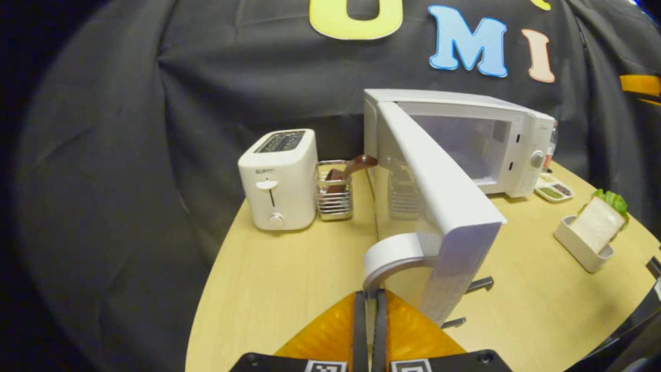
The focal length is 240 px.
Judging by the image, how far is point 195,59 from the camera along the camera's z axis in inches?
22.70

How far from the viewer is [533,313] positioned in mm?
220

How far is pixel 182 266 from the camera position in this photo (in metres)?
0.70

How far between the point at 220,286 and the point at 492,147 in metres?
0.73

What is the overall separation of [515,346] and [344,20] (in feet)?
3.14

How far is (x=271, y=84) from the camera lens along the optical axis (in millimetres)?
652

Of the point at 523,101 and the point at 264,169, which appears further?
the point at 523,101

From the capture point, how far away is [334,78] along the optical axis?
0.66m

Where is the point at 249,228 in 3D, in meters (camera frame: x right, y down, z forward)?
(-0.185, 0.106, 0.507)

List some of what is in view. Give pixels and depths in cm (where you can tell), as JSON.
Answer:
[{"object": "brown utensil", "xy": [358, 163], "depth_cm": 43.0}, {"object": "white tray", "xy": [578, 243]}, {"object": "white microwave", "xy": [487, 135], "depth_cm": 54.6}, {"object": "white toaster", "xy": [278, 176], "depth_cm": 42.5}]

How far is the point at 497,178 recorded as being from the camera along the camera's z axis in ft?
1.71

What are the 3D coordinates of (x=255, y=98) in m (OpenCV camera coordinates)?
(-0.239, -0.300, 0.666)

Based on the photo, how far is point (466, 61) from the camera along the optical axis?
2.182ft

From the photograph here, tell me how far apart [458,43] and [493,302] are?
2.992 ft

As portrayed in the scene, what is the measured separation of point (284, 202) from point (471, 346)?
0.42 meters

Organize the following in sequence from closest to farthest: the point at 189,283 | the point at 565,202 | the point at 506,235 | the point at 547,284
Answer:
the point at 547,284, the point at 506,235, the point at 565,202, the point at 189,283

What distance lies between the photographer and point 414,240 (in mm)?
132

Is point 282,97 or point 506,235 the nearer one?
point 506,235
